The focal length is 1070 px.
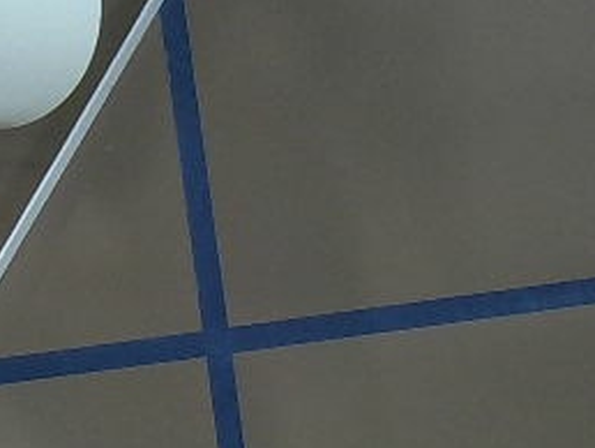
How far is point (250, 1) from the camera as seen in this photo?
42.8 centimetres

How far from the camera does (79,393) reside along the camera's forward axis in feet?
1.328

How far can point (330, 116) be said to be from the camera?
42.2 centimetres

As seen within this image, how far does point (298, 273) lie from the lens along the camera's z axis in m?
0.414

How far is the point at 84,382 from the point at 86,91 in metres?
0.113

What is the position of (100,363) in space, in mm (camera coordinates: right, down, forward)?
(-76, 53, 407)

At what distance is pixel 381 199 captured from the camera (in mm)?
418

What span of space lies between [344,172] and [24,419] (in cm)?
15.6

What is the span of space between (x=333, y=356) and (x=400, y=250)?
0.158 ft

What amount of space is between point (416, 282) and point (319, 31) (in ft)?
0.343

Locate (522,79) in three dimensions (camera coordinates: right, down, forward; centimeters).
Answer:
(8.7, -5.5, 42.6)

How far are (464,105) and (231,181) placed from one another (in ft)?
0.310

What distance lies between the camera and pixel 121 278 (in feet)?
1.350

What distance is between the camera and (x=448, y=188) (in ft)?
1.377

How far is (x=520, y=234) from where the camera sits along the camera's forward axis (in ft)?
1.371

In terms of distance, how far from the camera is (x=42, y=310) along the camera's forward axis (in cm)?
40.9

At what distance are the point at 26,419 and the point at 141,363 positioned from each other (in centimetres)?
4.9

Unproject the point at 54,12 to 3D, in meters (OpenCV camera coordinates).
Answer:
(-0.068, -0.059, 0.306)
